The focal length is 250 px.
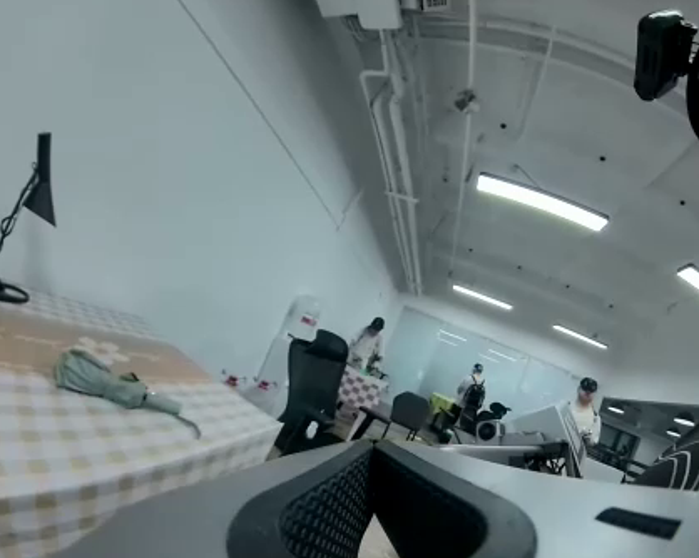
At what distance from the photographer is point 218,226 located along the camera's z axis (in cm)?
149.1

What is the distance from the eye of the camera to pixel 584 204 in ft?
7.417

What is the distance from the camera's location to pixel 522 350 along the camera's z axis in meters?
4.389

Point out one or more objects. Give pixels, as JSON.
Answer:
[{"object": "umbrella", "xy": [104, 380]}]

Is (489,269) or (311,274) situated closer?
(311,274)

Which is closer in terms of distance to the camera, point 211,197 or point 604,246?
point 211,197

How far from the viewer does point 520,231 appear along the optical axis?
10.983 feet

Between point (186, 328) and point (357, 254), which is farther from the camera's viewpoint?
point (357, 254)

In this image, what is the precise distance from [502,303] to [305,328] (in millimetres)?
4195

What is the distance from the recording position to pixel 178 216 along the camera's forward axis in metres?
1.240

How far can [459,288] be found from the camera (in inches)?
194.19

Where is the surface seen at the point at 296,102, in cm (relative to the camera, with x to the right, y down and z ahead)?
(-39.2, -128.1, 167.4)

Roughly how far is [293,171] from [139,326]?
4.850 ft

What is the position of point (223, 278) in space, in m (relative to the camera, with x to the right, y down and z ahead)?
(-0.845, -0.019, 1.626)

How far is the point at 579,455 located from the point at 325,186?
2420 mm

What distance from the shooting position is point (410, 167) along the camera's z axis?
8.483ft

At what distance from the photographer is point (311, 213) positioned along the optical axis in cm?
226.2

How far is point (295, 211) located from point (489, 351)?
15.048 ft
